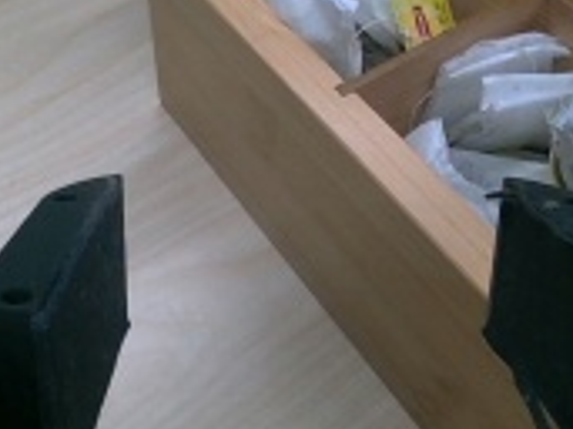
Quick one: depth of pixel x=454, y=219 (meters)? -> 0.154 m from the camera.
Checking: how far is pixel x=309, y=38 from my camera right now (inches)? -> Close to 7.5 in.
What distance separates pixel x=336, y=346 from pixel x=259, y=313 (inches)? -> ~1.0 in
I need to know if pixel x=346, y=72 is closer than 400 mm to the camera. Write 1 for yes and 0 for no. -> 1
